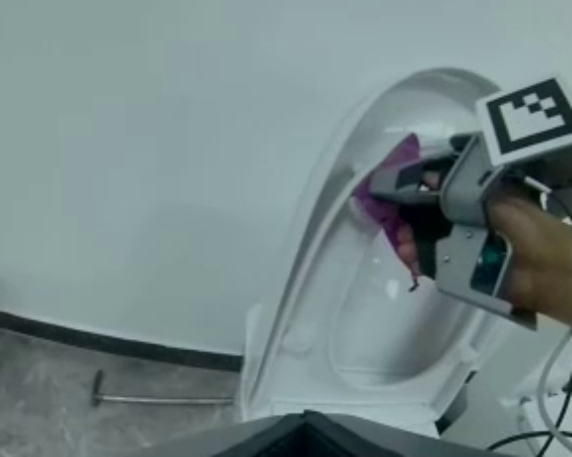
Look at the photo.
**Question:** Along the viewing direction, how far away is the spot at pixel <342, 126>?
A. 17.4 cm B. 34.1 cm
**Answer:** B

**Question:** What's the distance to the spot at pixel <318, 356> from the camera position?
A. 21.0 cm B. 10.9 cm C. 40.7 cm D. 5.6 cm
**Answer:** C

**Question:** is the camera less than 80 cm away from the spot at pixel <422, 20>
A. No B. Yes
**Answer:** B

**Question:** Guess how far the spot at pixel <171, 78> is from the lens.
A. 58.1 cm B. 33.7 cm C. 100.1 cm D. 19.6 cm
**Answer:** A

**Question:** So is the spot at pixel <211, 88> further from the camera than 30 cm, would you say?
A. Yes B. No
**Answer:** A

